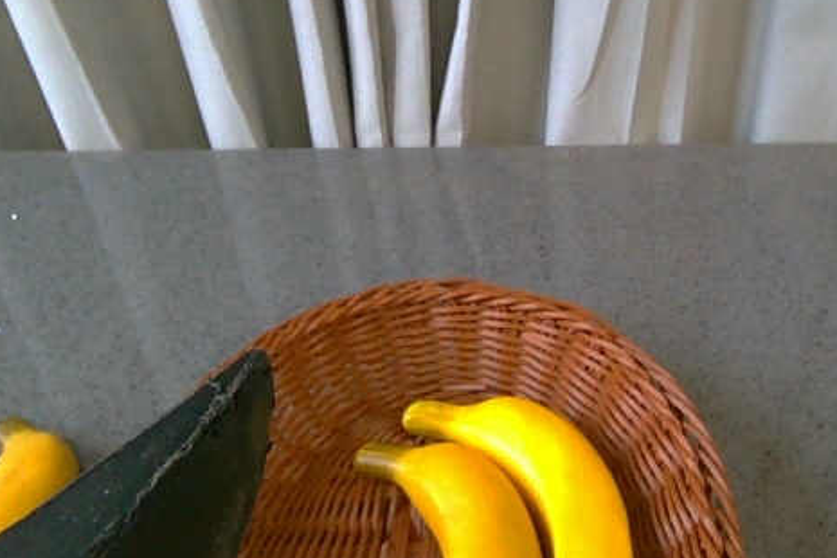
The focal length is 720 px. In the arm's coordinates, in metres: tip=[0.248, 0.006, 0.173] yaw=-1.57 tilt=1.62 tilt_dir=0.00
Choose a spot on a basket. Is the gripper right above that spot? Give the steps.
Basket: pixel (337, 555)
Where the gripper would land: below the picture
Error right in the picture ≈ -0.093 m
Error up in the picture ≈ 0.134 m
Picture right, in the arm's axes = (cos(yaw), sin(yaw)) = (cos(-1.57), sin(-1.57)) = (0.001, -1.000)
Picture up, in the arm's axes = (-sin(yaw), cos(yaw)) = (1.000, 0.001)
Move = error right × picture right + error up × picture up = -0.093 × (0.001, -1.000) + 0.134 × (1.000, 0.001) = (0.134, 0.093) m
New position = tip + move = (0.248, 0.006) + (0.134, 0.093) = (0.382, 0.099) m
Length of the move = √(0.134² + 0.093²) = 0.163 m
Lined up (within 0.02 m)? 0.163 ≥ 0.02, so no
